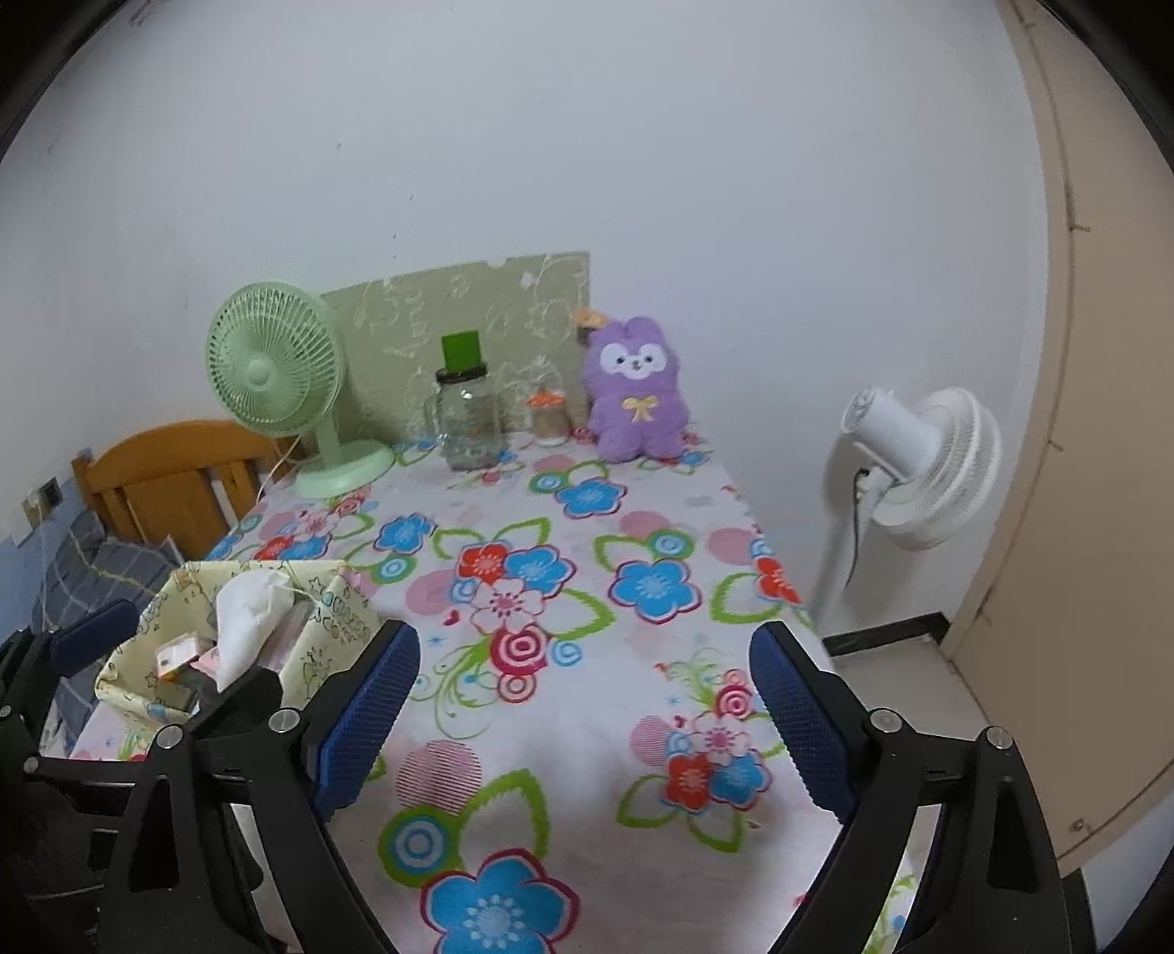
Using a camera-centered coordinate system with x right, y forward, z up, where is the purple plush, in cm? (6.3, 59.4, 18.7)
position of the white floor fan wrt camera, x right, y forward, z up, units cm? (54.9, 53.6, 7.9)
